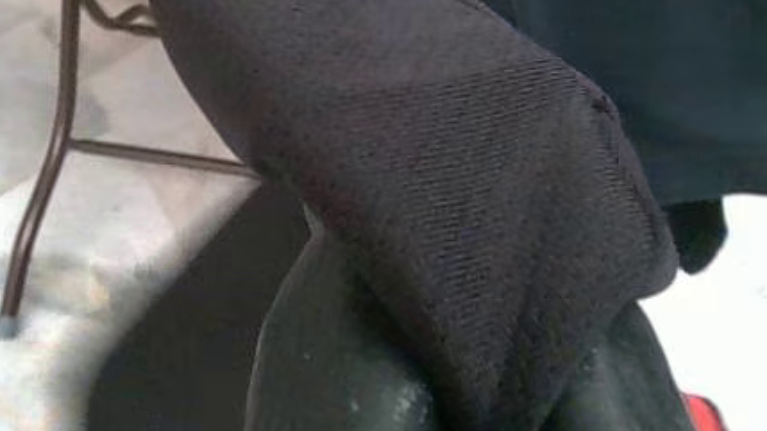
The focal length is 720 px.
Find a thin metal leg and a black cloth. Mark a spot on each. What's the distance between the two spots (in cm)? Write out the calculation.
Thin metal leg: at (72, 63), depth ~ 80.6 cm
Black cloth: at (469, 170), depth ~ 6.1 cm
Gap in the image plane ~ 36.0 cm
Depth gap = 80.6 - 6.1 = 74.5 cm
Distance = sqrt(gap in the image plane**2 + depth gap**2) = sqrt(36.0**2 + 74.5**2) = 82.7 cm
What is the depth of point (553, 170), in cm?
6.2
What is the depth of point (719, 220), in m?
0.251
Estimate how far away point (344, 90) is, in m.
0.066
